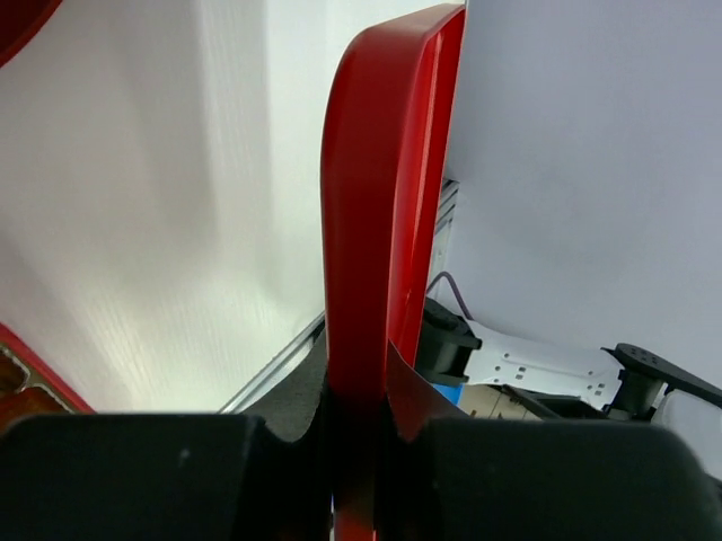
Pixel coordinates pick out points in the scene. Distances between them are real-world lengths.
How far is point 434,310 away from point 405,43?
451mm

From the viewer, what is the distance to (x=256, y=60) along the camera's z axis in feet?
0.90

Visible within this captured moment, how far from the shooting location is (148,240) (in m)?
0.26

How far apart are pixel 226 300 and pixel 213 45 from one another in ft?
0.58

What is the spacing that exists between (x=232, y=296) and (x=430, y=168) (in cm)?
18.9

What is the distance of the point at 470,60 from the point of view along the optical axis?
0.65 meters

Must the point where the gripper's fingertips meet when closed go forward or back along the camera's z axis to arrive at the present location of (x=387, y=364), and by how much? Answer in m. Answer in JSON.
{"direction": "back", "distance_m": 0.050}

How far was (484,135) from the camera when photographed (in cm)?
70.3

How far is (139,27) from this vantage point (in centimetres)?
20.6

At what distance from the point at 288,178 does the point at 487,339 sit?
0.29 metres

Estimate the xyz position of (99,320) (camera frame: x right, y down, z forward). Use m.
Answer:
(-0.149, 0.027, 0.250)

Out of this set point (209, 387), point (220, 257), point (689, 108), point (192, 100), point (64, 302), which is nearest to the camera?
point (64, 302)

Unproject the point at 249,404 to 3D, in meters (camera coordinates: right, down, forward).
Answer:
(-0.110, 0.129, 0.434)

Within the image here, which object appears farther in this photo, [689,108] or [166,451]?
[689,108]

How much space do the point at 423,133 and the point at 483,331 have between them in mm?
334

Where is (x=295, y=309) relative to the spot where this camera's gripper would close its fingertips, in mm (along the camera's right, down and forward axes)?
(-64, 18, 292)

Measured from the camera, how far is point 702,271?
632mm

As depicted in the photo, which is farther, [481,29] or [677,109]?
[481,29]

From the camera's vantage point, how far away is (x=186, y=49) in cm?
23.1

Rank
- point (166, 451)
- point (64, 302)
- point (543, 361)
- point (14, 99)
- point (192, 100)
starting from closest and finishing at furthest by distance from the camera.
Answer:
1. point (166, 451)
2. point (14, 99)
3. point (64, 302)
4. point (192, 100)
5. point (543, 361)

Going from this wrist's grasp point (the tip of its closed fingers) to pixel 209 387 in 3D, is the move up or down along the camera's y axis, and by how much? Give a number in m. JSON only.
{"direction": "down", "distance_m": 0.077}

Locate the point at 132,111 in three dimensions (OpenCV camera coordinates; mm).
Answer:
(-115, -81, 219)

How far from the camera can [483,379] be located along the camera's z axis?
19.86 inches

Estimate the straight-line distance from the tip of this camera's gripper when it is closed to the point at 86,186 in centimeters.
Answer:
15.8

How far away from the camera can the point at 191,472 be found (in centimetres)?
3.1

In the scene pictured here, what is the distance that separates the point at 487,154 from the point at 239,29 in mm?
540

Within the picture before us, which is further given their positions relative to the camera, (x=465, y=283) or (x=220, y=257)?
(x=465, y=283)
